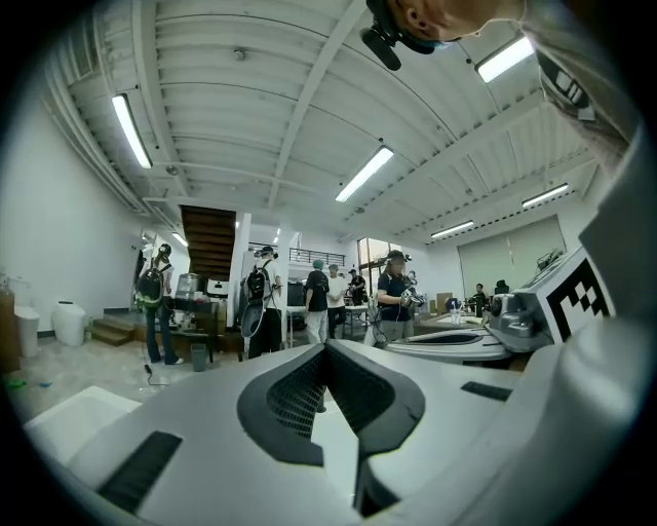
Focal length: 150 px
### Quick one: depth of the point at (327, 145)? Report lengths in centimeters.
175.1 centimeters.

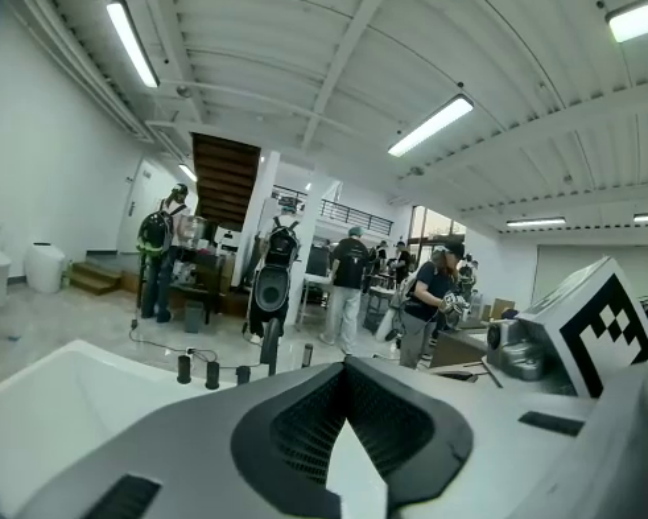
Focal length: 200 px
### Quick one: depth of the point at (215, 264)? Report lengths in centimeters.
232.6 centimeters.

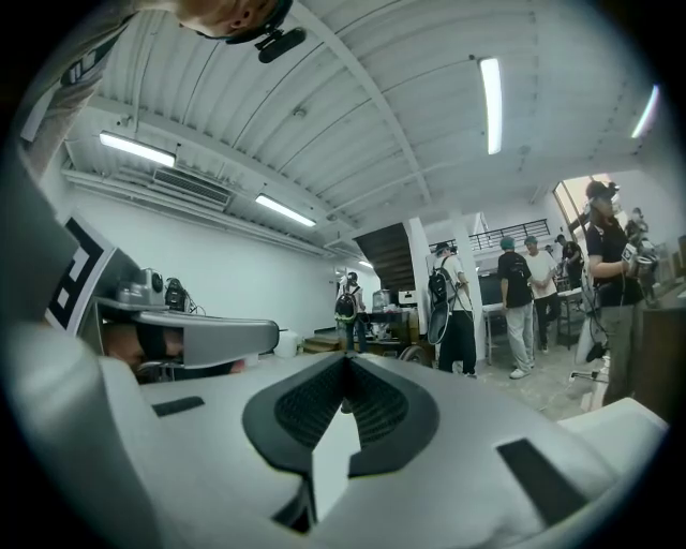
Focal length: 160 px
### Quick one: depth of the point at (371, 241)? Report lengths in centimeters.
408.8 centimeters.

